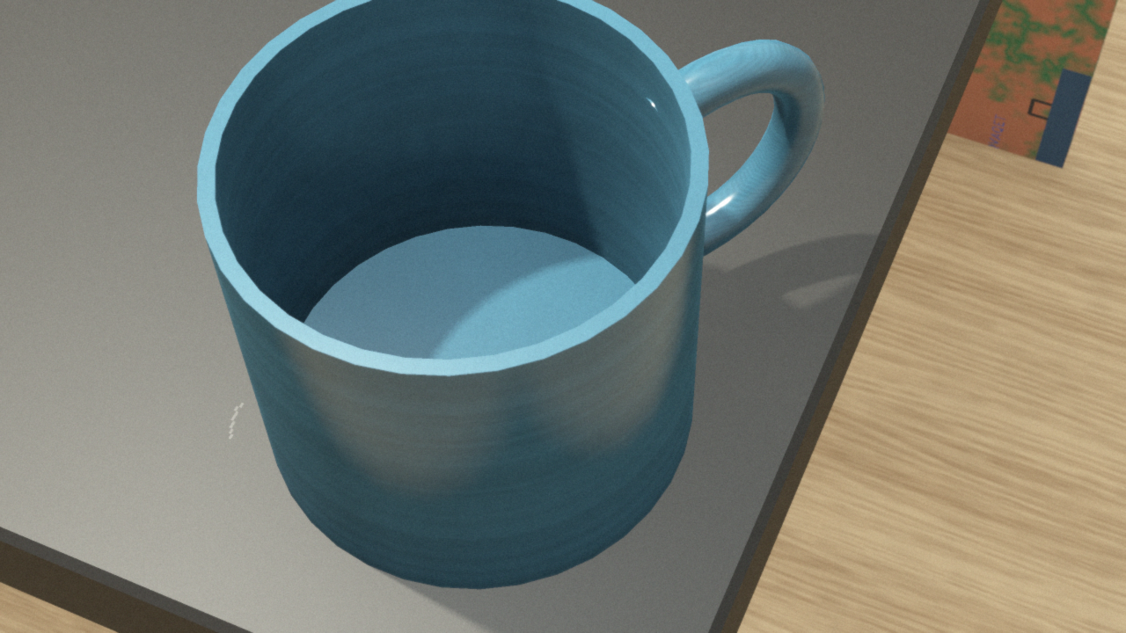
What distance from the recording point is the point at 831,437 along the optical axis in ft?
3.97

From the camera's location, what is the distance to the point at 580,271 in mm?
388

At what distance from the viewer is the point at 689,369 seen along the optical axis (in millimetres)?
340

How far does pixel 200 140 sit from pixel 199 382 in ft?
0.21

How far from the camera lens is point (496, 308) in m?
0.38

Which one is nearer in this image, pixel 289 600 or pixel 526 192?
pixel 289 600

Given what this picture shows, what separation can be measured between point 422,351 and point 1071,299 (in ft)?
3.17

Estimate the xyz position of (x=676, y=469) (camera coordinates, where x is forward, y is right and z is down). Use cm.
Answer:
(36.5, 2.3, 3.0)

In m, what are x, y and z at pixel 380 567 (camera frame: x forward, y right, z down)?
(0.353, -0.035, 0.048)

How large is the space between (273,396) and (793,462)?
110 mm

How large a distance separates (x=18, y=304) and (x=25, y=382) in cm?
2.0

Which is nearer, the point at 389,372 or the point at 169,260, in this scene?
the point at 389,372

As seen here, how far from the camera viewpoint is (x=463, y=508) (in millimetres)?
324

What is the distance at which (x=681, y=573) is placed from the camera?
1.155 ft

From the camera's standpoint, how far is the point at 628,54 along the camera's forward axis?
1.080ft

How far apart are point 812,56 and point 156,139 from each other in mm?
152

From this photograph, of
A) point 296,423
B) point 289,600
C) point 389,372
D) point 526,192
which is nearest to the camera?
point 389,372

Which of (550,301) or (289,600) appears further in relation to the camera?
(550,301)

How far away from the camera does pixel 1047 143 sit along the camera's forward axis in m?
1.32

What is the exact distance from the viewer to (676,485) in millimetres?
363

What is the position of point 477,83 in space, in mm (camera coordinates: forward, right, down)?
(356, -17, -45)

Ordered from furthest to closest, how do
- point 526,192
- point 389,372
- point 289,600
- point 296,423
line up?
point 526,192
point 289,600
point 296,423
point 389,372

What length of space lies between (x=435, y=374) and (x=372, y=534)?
0.211 ft
